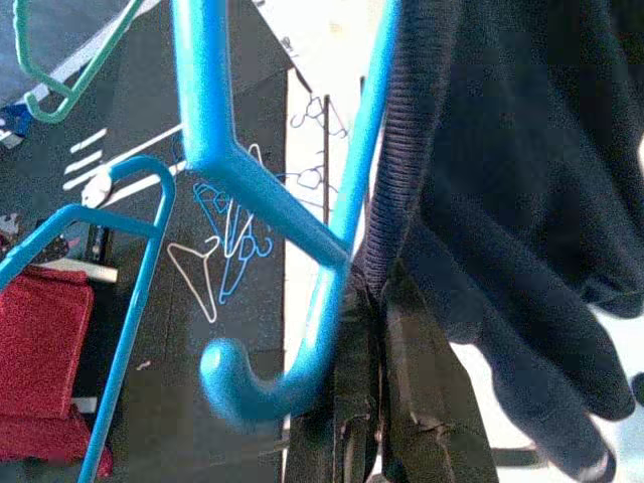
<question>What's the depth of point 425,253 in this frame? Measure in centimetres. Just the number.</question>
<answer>9.1</answer>
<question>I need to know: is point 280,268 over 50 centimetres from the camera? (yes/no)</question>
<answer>Yes.</answer>
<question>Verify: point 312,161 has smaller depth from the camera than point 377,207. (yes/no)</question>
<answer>No.</answer>
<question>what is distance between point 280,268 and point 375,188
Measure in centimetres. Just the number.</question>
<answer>98.7</answer>
